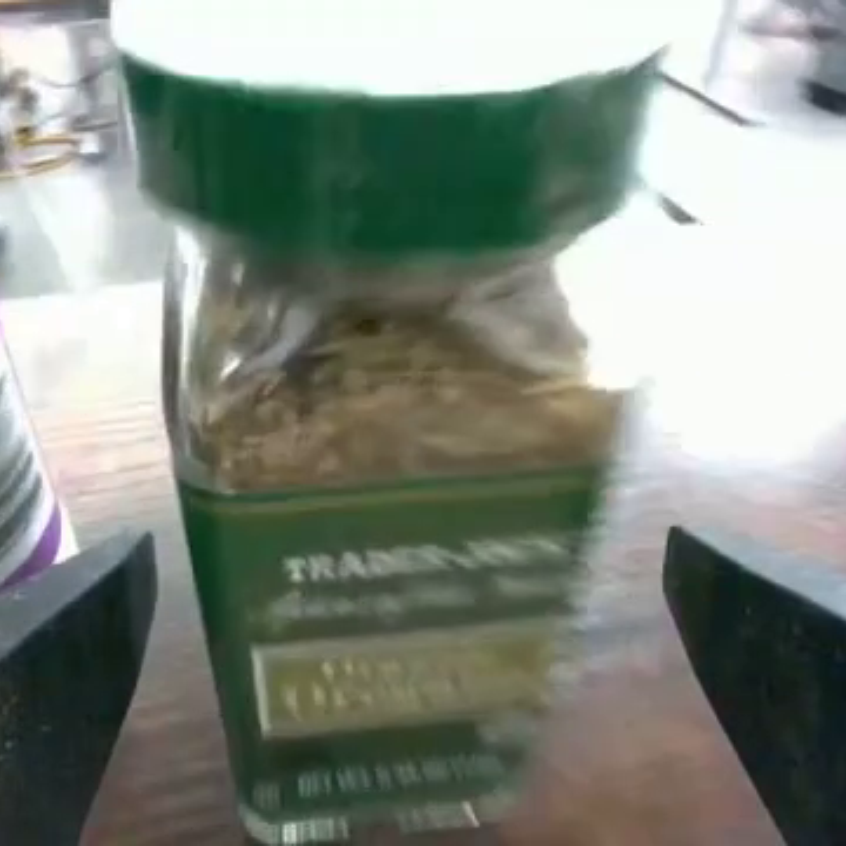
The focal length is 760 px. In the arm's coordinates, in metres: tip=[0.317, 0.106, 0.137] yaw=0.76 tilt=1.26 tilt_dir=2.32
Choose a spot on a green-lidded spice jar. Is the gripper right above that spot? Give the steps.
Green-lidded spice jar: pixel (384, 518)
Where the gripper would land: (383, 703)
Gap right in the picture: about -0.005 m
Gap up in the picture: about -0.021 m (measured parallel to the ground, though from here the point appears above the landing spot)
Picture right, in the arm's axes = (cos(yaw), sin(yaw)) = (cos(0.76), sin(0.76)) = (0.725, 0.689)
Picture up, in the arm's axes = (-sin(yaw), cos(yaw)) = (-0.689, 0.725)
Move = gap right * picture right + gap up * picture up = -0.005 * (0.725, 0.689) + (-0.021) * (-0.689, 0.725) = (0.011, -0.019) m
New position = tip + move = (0.317, 0.106) + (0.011, -0.019) = (0.328, 0.087) m
Distance to move = sqrt(0.011^2 + (-0.019)^2) = 0.022 m
Lined up (within 0.02 m)? 0.022 >= 0.02, so no
